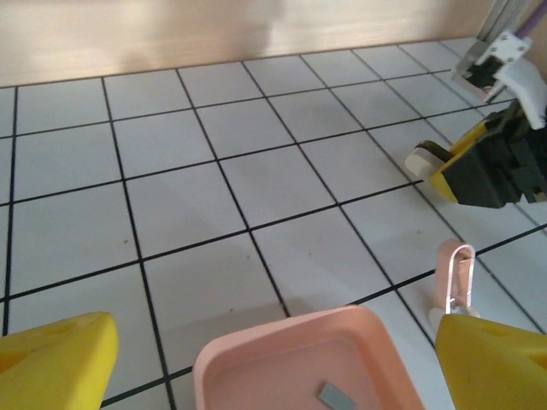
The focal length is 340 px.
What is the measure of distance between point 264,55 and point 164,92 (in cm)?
18.1

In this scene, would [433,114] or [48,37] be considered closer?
[48,37]

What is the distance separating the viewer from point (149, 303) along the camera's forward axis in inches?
10.52

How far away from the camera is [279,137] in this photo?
1.353ft

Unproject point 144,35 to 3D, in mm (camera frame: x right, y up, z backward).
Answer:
(-167, 226, -441)

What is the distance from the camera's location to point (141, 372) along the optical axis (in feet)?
0.774

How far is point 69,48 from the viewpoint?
0.416 m

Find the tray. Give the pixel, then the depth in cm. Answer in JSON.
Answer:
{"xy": [256, 346], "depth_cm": 23.8}

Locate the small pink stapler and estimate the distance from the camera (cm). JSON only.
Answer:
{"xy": [454, 272], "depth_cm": 25.8}

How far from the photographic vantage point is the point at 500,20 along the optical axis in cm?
65.8

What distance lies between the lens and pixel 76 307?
0.259 meters

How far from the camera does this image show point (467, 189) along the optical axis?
301 mm

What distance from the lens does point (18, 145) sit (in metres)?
0.359

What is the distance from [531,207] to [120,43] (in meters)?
0.541

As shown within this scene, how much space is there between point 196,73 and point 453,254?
15.94 inches

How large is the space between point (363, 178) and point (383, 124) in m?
0.116

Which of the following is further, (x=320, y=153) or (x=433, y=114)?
(x=433, y=114)

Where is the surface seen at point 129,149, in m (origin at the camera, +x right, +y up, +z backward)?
(-0.157, 0.063, -0.372)

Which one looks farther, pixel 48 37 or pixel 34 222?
pixel 48 37
